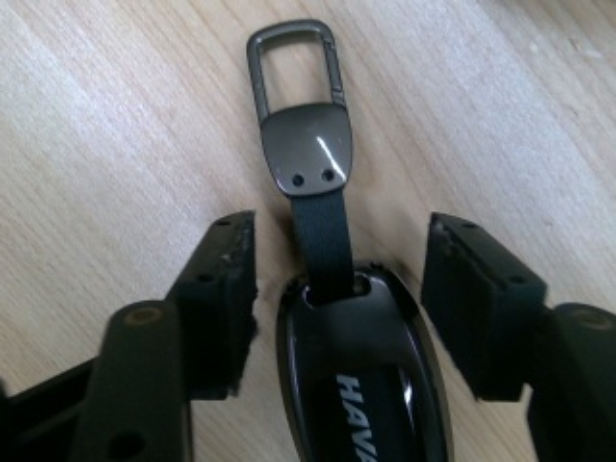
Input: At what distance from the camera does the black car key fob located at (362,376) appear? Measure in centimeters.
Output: Looks like 10.0 cm.
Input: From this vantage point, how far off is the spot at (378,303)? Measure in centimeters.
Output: Around 9.9 cm.
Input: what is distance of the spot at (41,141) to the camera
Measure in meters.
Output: The camera is 0.110 m from the spot at (41,141).
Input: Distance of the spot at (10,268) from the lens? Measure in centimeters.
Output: Its depth is about 11.6 cm.
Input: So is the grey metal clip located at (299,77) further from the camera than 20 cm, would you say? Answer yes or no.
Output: No.
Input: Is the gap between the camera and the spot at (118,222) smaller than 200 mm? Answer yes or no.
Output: Yes.
